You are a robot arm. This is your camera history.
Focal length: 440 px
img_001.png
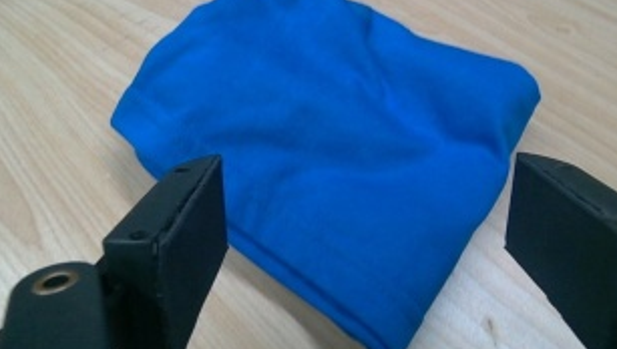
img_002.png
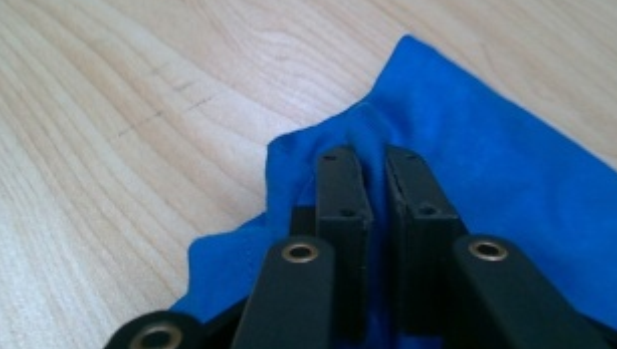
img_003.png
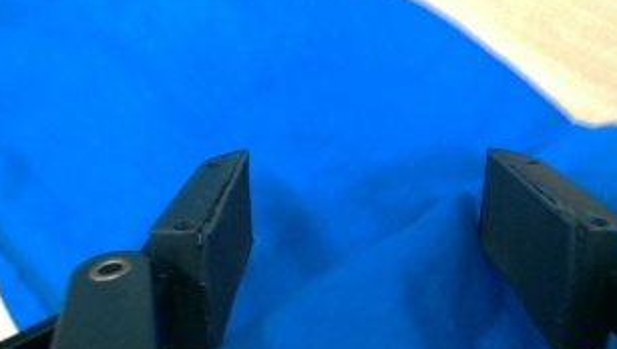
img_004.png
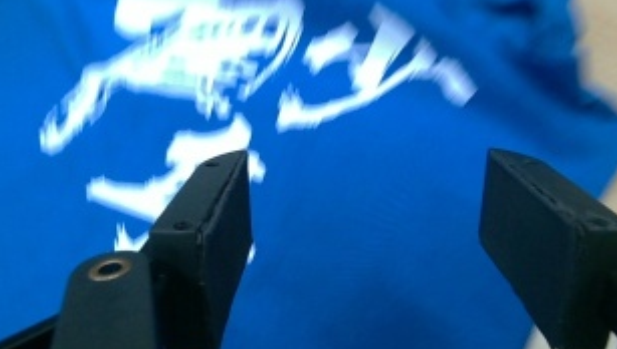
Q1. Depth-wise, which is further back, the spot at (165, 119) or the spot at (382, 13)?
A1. the spot at (382, 13)

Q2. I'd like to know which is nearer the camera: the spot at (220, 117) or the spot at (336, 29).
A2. the spot at (220, 117)

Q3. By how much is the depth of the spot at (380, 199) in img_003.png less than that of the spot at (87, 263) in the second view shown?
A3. 3.4 cm

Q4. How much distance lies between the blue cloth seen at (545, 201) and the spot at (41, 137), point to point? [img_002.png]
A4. 17.8 cm

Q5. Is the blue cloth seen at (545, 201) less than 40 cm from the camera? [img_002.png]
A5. yep

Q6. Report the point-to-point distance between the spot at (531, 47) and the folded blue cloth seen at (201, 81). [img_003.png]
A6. 10.7 cm

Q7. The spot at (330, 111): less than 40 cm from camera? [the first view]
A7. yep

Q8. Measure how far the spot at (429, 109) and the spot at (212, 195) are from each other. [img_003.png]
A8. 6.4 cm

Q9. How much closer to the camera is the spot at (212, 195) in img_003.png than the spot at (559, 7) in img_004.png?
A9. 12.2 cm

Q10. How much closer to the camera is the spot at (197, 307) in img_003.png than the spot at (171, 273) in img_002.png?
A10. 6.4 cm

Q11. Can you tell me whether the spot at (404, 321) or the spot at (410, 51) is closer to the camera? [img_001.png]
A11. the spot at (404, 321)

